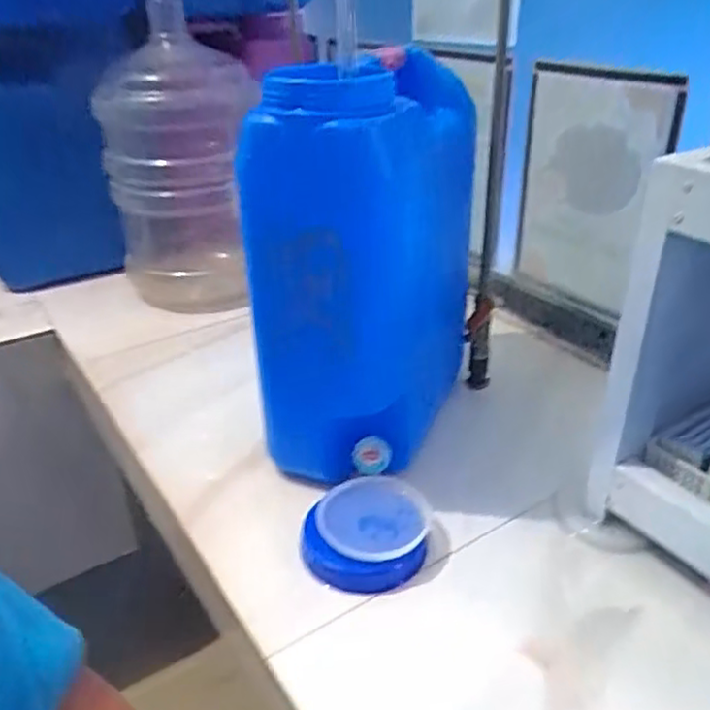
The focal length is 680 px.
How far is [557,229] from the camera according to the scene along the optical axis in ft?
3.058

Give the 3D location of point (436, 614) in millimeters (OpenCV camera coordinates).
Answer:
(72, 227, 593)

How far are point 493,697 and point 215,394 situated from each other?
0.542 m

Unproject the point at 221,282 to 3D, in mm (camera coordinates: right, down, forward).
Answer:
(-233, -126, 1183)

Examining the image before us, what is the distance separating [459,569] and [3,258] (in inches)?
47.77

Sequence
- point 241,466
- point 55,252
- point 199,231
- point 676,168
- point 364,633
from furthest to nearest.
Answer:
1. point 55,252
2. point 199,231
3. point 241,466
4. point 364,633
5. point 676,168

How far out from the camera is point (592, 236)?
2.985ft

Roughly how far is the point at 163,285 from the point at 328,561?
735mm

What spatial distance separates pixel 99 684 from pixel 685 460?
0.518 meters

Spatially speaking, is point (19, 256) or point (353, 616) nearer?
point (353, 616)

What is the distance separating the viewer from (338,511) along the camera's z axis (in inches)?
26.42

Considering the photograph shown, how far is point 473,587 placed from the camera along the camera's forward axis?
616mm

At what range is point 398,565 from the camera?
0.619 meters

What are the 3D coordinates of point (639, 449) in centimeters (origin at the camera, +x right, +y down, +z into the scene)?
(27.3, 9.1, 64.9)

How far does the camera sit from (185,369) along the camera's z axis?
96.7 centimetres

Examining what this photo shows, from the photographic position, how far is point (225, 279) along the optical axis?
118.2cm

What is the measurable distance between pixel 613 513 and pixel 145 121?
843 mm

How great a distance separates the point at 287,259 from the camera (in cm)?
60.5

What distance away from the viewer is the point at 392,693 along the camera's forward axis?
1.758 ft

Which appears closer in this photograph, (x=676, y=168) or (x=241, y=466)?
(x=676, y=168)

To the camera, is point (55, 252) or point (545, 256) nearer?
point (545, 256)

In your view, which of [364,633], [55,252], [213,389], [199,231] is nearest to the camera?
[364,633]

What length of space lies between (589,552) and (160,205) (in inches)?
31.29
